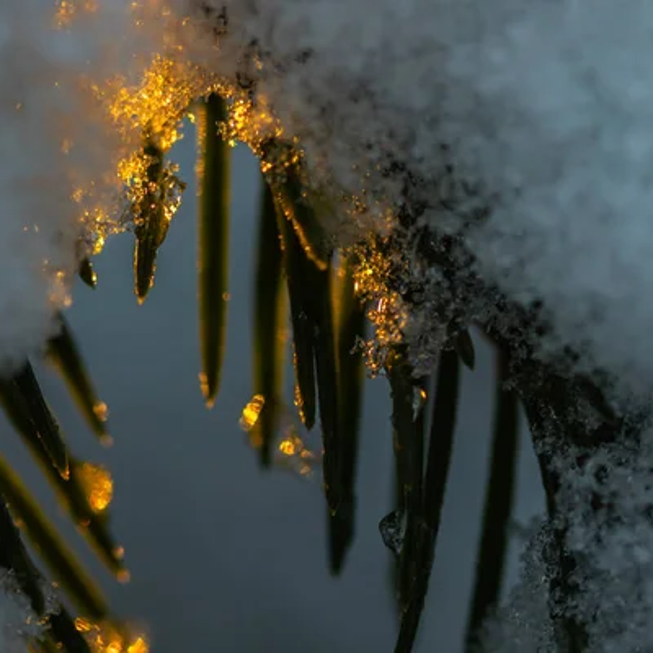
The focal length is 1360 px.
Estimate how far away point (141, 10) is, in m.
0.066
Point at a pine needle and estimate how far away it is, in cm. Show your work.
Pixel: (211, 244)
Edges: (211, 404), (214, 93)
Apparent span = sqrt((214 - 211)**2 + (404 - 93)**2) = 311 px
True span ~ 1.8 cm
Distance = focal length * true span / apparent span = 1360 * 1.8 / 311 = 7.9 cm
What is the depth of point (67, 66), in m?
0.063
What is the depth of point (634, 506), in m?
0.060
